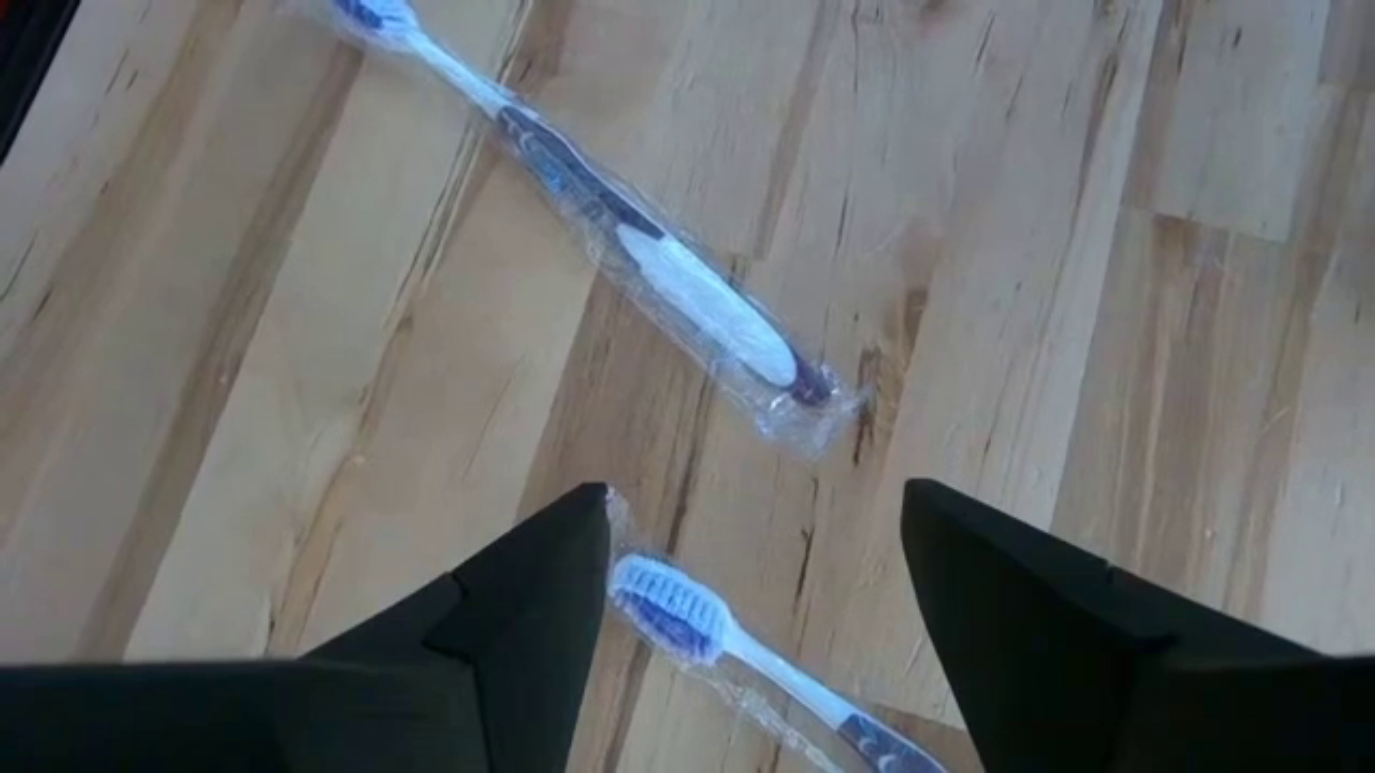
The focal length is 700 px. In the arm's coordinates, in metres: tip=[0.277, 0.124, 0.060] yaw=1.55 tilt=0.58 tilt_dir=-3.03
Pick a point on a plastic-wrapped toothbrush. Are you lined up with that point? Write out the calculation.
Plastic-wrapped toothbrush: at (800, 404)
Where the gripper would land: (769, 517)
Offset right in the image ≈ 0.008 m
Offset up in the image ≈ 0.028 m
Image right, in the arm's axes = (cos(yaw), sin(yaw)) = (cos(1.55), sin(1.55)) = (0.021, 1.000)
Image up, in the arm's axes = (-sin(yaw), cos(yaw)) = (-1.000, 0.021)
Move = offset right · image right + offset up · image up = 0.008 · (0.021, 1.000) + 0.028 · (-1.000, 0.021) = (-0.028, 0.009) m
New position = tip + move = (0.277, 0.124) + (-0.028, 0.009) = (0.249, 0.133) m
Distance to move = √((-0.028)² + 0.009²) = 0.029 m
Lined up (within 0.02 m)? 0.029 ≥ 0.02, so no
